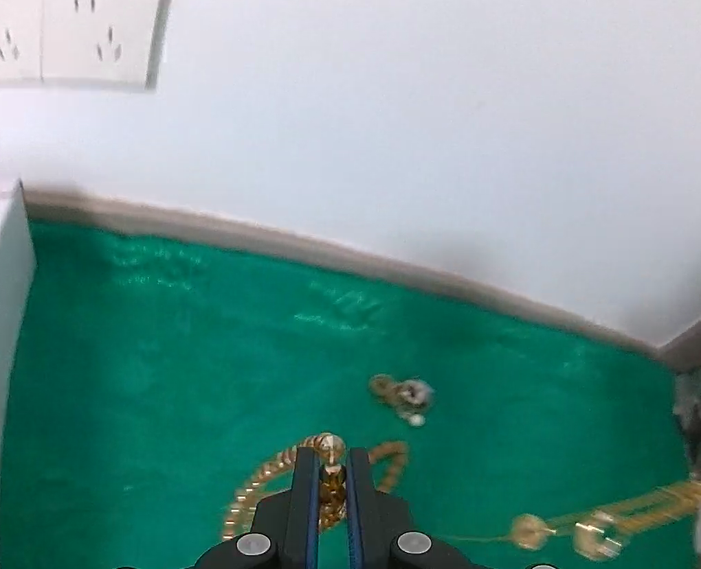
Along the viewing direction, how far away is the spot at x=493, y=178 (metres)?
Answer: Roughly 0.359 m.
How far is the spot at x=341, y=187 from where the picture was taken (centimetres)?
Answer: Maybe 35.7 cm.
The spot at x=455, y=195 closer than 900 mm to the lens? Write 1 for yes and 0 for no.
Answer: 1
